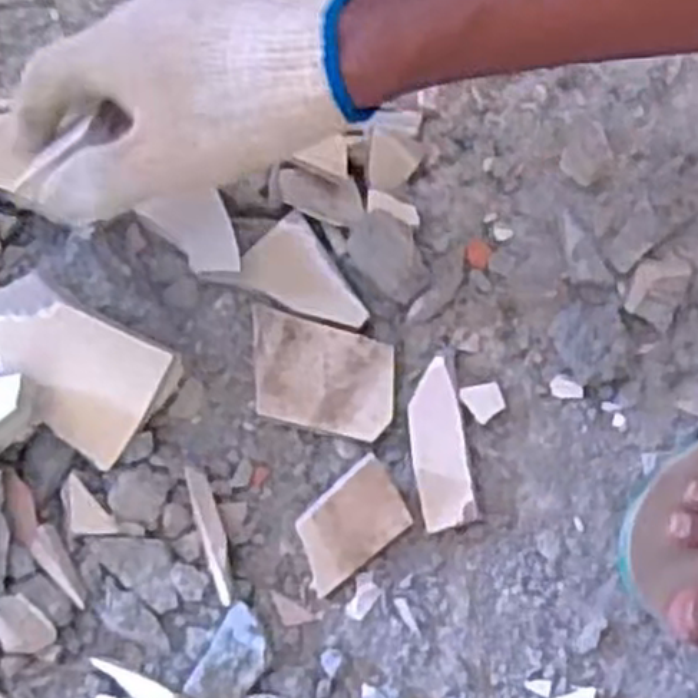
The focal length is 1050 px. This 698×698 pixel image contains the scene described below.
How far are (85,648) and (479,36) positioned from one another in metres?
0.344

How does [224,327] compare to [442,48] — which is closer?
[442,48]

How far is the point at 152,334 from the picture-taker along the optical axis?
1.791 feet

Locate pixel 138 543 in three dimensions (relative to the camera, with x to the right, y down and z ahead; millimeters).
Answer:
(-108, 101, 536)

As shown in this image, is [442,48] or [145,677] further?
[145,677]

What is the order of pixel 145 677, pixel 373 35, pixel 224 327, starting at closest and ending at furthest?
pixel 373 35
pixel 145 677
pixel 224 327

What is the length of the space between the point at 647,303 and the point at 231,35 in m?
0.255

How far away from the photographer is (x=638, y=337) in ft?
1.841

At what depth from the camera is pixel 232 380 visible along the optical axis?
0.571 meters

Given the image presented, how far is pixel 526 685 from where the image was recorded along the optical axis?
506mm

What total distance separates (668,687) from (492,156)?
30.4 cm

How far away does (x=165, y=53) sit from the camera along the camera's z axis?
1.492 feet

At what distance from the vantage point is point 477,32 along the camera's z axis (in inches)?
16.78

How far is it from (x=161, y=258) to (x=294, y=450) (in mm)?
128

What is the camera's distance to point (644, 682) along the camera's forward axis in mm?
503

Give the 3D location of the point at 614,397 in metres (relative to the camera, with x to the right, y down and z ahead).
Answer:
(0.141, 0.026, 0.552)

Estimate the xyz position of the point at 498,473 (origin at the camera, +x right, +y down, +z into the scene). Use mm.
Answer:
(79, 66, 546)

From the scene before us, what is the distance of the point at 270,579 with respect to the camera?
53.3 cm

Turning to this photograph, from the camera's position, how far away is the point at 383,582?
53.0 centimetres

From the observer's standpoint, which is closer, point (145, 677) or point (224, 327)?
point (145, 677)

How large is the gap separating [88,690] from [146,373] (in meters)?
0.162

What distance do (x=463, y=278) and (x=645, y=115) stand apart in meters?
0.145

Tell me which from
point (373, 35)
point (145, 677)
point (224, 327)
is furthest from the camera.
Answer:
point (224, 327)
